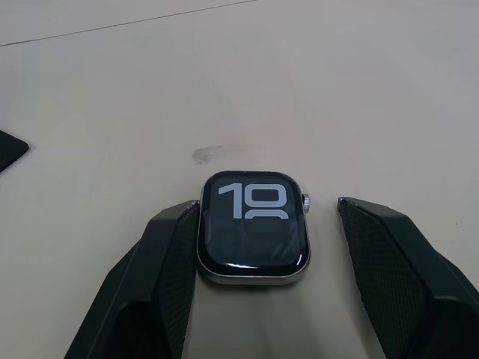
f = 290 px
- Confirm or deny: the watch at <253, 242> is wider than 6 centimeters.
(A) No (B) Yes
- A
